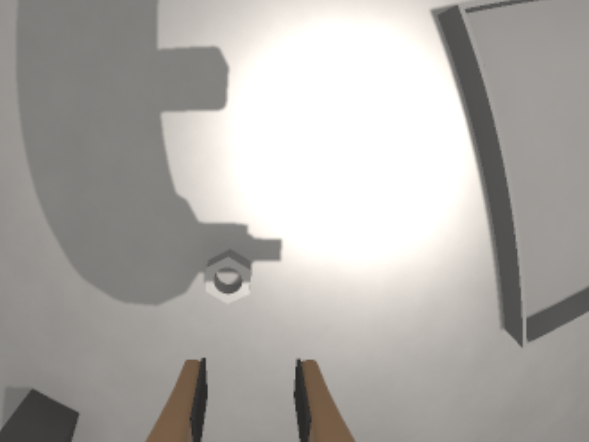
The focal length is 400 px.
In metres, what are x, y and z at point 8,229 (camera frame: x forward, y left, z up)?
(0.222, 0.191, -0.004)

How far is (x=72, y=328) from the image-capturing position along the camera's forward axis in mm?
243

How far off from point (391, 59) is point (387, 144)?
49 mm

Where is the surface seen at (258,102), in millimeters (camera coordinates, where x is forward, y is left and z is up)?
(215, 19, 65)

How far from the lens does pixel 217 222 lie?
0.231 m

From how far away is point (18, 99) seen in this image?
0.201m

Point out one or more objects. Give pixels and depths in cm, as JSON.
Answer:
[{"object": "nut", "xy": [224, 289], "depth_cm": 23.3}, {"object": "tray", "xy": [573, 144], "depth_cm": 22.8}]

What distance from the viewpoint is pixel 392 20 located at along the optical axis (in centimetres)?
20.7

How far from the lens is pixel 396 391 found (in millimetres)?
271

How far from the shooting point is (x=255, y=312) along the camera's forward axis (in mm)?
247

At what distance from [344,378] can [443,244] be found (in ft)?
0.371

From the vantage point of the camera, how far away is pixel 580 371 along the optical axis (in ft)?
0.933

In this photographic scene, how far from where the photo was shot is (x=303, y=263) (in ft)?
0.789
